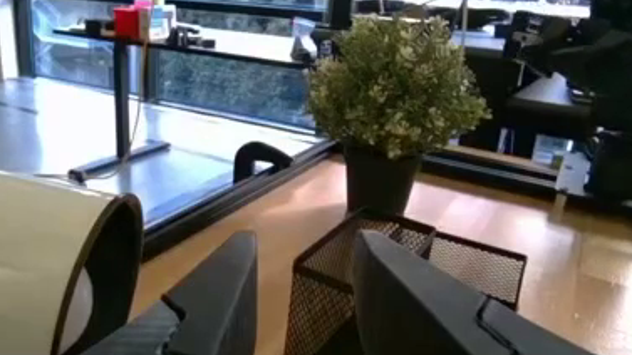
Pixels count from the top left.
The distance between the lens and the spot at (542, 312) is 19 in.
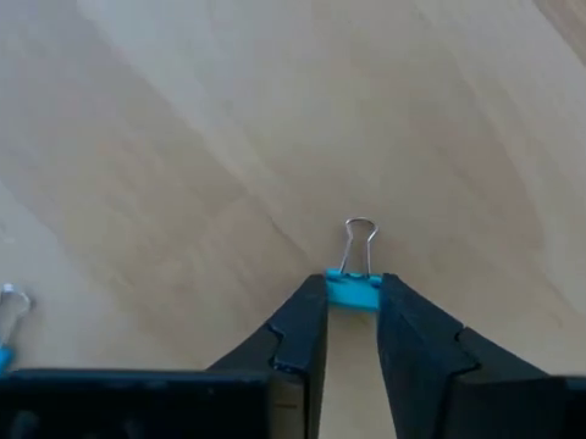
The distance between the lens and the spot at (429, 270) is 4 in.
